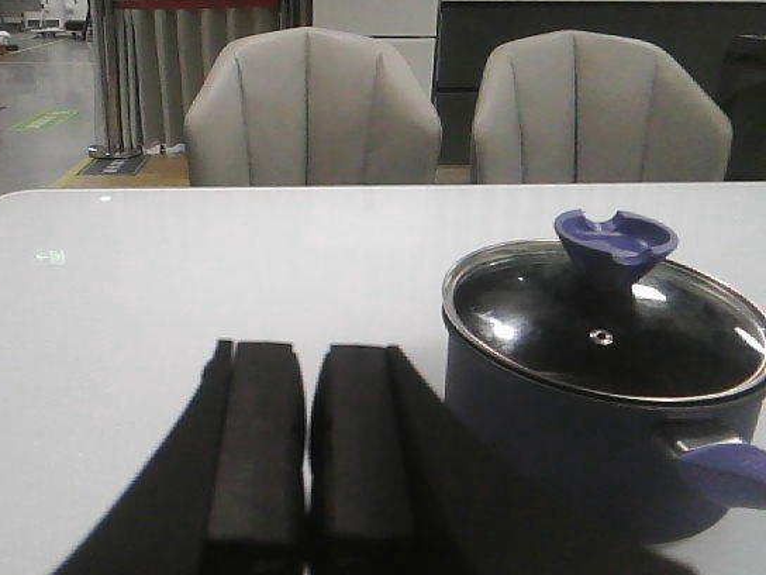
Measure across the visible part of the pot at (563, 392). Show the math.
True size ≈ 15.2 cm
Edges: (604, 221), (604, 520)
Apparent size = 520 - 221 = 299 px
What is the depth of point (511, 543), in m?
0.07
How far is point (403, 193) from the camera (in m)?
0.89
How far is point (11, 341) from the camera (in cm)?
53.1
